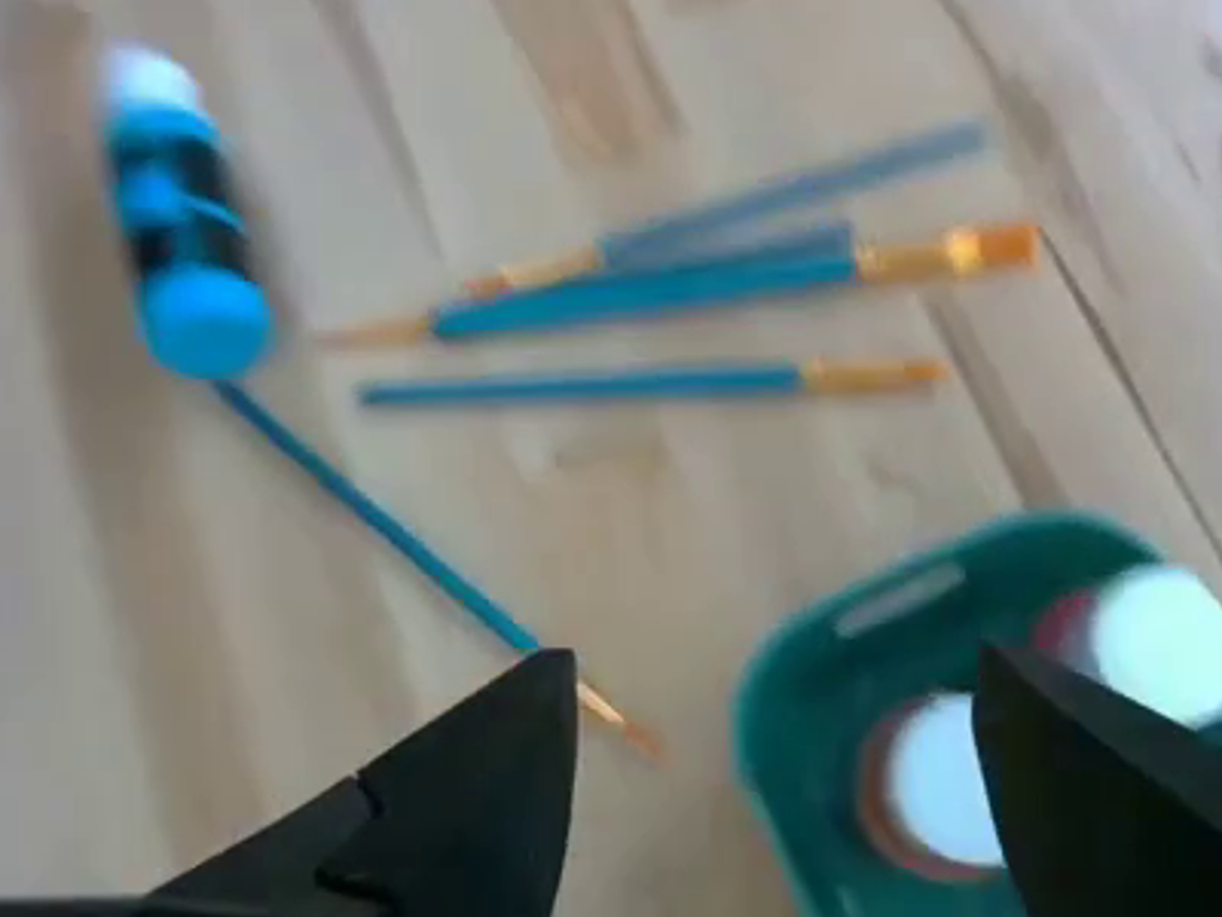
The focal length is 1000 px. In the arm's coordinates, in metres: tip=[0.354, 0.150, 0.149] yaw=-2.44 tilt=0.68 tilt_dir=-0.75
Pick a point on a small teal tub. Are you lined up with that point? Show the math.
Small teal tub: pixel (835, 698)
Going straight down, the gripper lands at: (802, 786)
Gap right in the picture ≈ 0.009 m
Gap up in the picture ≈ 0.023 m
Picture right, in the arm's axes = (cos(yaw), sin(yaw)) = (cos(-2.44), sin(-2.44)) = (-0.764, -0.645)
Picture up, in the arm's axes = (-sin(yaw), cos(yaw)) = (0.645, -0.764)
Move = gap right × picture right + gap up × picture up = 0.009 × (-0.764, -0.645) + 0.023 × (0.645, -0.764) = (0.008, -0.023) m
Goal = tip + move = (0.354, 0.150) + (0.008, -0.023) = (0.362, 0.127) m
Distance to move = √(0.008² + (-0.023)²) = 0.024 m
Lined up (within 0.02 m)? 0.024 ≥ 0.02, so no
